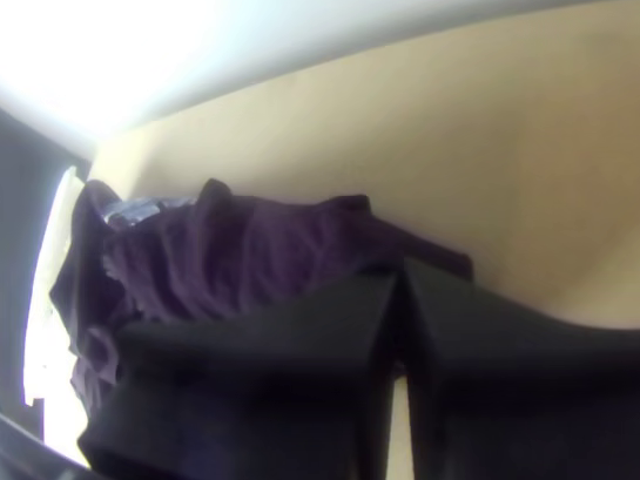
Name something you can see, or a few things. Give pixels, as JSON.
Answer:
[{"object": "sleeve", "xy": [311, 242]}]

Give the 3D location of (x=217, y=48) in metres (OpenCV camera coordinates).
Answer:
(-0.164, -0.274, 0.543)

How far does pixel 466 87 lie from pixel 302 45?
31.1cm

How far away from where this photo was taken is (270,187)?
351mm

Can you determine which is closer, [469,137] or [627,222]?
[627,222]

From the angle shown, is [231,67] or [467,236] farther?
[231,67]

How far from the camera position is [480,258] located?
217mm

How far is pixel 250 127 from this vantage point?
0.401 m

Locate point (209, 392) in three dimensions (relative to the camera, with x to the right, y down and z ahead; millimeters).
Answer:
(-14, 18, 44)

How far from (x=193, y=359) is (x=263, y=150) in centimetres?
34.6

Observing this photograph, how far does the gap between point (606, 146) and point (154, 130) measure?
588 mm

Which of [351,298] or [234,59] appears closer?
[351,298]

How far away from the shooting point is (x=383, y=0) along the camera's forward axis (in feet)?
1.254

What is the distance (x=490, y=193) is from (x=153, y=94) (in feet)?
2.418

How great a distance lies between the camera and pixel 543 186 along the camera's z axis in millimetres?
203

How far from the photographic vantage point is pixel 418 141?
267mm

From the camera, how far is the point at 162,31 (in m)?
0.528

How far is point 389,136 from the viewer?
0.934 ft
